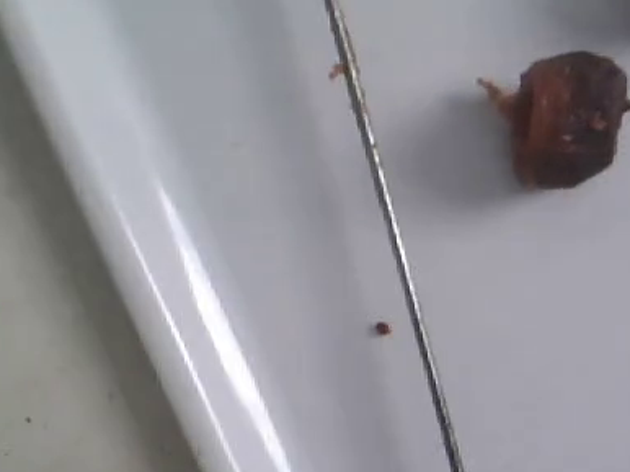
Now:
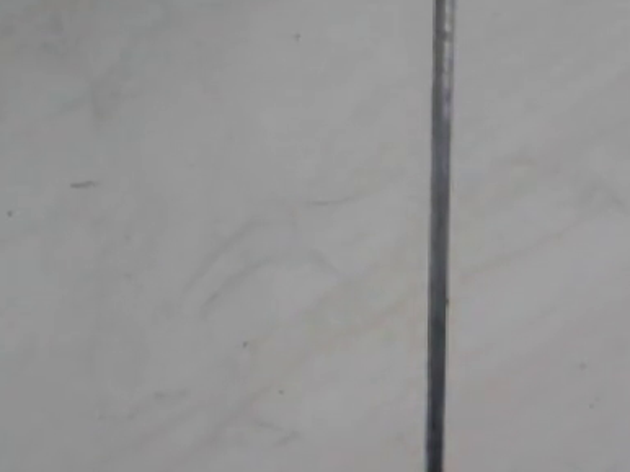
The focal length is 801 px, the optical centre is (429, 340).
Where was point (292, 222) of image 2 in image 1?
out of view
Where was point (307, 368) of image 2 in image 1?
out of view
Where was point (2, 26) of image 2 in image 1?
out of view
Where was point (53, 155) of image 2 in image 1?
out of view
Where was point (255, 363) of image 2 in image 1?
out of view
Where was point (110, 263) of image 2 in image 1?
out of view
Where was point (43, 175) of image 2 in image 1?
out of view
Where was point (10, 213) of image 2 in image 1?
out of view
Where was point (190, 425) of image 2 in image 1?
out of view
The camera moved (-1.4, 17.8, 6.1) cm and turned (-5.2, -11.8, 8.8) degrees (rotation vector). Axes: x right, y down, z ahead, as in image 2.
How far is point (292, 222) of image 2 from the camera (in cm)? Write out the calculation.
Same point in image 1: out of view, so can't triangulate
Estimated depth ≈ 15.7 cm
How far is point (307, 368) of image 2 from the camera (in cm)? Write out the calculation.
Same point in image 1: out of view, so can't triangulate
Estimated depth ≈ 16.3 cm
